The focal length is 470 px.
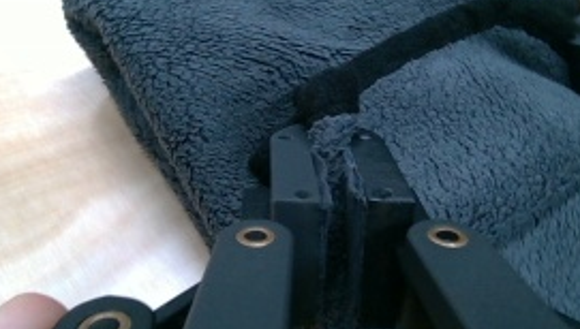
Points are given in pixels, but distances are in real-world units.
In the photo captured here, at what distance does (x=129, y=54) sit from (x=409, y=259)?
7.2 centimetres

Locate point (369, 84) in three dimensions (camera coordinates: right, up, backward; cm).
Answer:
(1.9, 1.9, -11.0)

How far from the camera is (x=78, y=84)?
0.441 feet

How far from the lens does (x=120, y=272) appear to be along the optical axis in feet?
0.351

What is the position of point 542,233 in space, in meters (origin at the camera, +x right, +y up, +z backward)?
(0.063, -0.017, -0.117)

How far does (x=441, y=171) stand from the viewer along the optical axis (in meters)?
0.101

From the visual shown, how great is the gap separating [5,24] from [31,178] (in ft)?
0.197

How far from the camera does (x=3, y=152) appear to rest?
4.67 inches

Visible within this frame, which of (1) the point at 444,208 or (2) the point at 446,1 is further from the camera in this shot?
(2) the point at 446,1

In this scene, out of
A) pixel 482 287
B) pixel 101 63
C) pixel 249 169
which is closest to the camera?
pixel 482 287

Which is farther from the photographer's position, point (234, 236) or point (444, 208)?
point (444, 208)

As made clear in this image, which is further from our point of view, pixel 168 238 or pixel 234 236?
pixel 168 238

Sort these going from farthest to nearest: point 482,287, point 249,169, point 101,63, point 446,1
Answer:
point 446,1
point 101,63
point 249,169
point 482,287

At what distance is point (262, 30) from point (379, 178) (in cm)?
4.7

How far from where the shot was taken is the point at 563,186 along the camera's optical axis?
11.9cm

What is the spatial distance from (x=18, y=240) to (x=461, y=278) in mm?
97

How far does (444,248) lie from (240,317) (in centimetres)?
3.2

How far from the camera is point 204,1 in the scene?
0.366ft

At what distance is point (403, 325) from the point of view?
0.078 m

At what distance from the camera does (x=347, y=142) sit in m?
0.098

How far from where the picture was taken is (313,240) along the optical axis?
78 mm

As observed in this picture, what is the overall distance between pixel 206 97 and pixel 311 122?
2.3 centimetres

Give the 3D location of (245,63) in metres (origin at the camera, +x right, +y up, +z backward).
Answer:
(-0.010, 0.023, -0.102)
